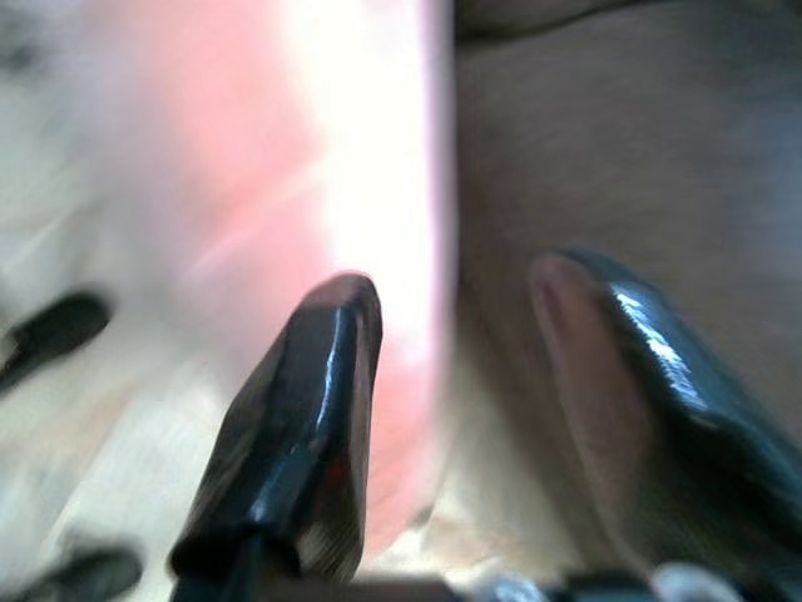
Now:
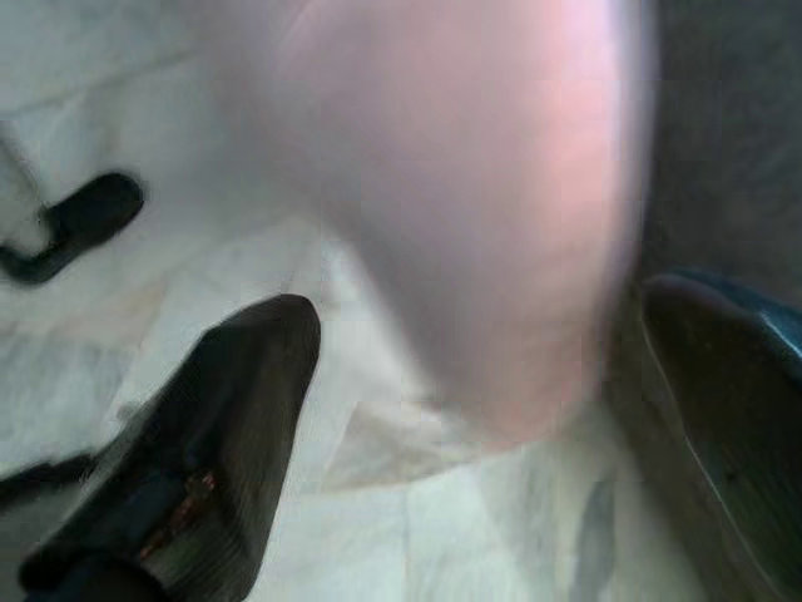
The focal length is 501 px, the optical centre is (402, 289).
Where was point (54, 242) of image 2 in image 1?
[13, 360]
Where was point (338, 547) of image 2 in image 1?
out of view
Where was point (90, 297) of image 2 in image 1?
[43, 415]
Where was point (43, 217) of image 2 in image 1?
[6, 336]
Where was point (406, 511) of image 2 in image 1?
out of view
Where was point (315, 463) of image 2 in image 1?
out of view
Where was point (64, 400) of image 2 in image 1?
out of view
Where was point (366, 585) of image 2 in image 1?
out of view
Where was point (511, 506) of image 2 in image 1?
out of view
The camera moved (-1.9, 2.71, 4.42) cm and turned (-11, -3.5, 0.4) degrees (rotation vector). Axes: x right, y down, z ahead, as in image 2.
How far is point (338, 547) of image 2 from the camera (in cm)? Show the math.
Match in image 1: out of view, so can't triangulate
Depth by eye ≈ 66.9 cm
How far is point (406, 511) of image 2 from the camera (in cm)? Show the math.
Match in image 1: out of view, so can't triangulate
Depth by eye ≈ 69.3 cm
